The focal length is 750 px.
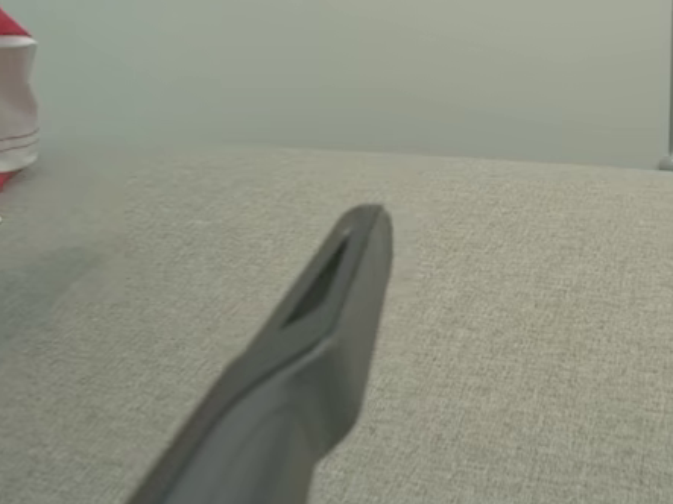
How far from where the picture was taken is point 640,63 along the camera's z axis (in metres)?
0.659

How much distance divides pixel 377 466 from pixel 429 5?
56.4 cm

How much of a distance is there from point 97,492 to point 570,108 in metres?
0.572

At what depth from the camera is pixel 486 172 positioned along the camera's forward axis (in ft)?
1.493

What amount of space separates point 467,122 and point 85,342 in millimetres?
508

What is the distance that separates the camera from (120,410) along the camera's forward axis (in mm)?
325

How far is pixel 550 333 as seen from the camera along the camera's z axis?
304mm

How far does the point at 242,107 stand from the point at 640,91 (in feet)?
1.501

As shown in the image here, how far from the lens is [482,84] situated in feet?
2.451

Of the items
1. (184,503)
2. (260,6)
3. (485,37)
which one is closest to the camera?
(184,503)

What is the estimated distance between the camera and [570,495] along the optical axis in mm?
240

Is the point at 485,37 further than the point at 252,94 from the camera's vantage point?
No

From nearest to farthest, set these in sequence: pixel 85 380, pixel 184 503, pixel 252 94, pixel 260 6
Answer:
pixel 184 503 < pixel 85 380 < pixel 260 6 < pixel 252 94

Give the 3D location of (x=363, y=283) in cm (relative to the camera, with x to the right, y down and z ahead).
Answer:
(0.4, 0.4, 9.8)

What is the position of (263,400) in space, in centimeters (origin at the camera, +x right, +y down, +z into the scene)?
(-0.7, 1.5, 8.2)

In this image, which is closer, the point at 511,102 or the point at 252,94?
the point at 511,102

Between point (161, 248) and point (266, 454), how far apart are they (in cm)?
36.3

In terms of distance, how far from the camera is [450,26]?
28.71 inches

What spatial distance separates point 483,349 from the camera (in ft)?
1.001

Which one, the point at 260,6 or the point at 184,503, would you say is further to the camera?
the point at 260,6

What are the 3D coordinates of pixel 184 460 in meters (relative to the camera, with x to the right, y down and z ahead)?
(-0.013, 0.019, 0.077)

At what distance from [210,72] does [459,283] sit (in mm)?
624

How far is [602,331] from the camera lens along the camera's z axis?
299 millimetres
